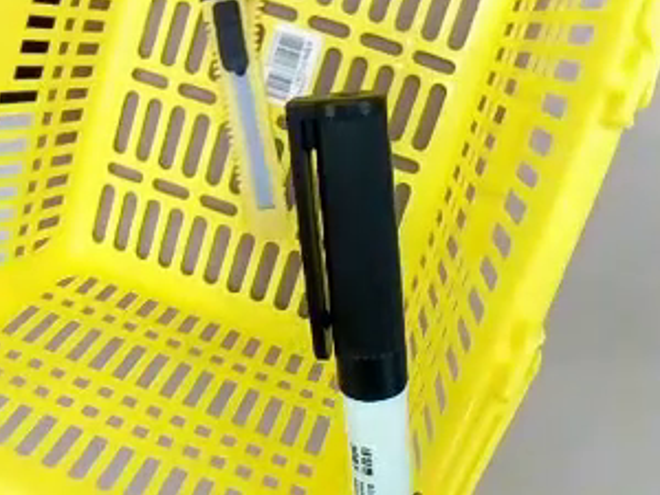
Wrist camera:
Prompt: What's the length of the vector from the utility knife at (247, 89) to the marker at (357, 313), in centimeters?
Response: 28.9 cm

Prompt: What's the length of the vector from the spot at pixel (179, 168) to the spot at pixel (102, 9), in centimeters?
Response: 9.4 cm

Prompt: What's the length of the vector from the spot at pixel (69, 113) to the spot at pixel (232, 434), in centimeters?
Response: 18.8 cm

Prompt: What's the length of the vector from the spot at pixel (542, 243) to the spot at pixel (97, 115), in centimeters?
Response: 27.7 cm

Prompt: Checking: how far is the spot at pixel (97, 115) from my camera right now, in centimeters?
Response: 41.6 cm

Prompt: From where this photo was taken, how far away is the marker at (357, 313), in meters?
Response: 0.120 m

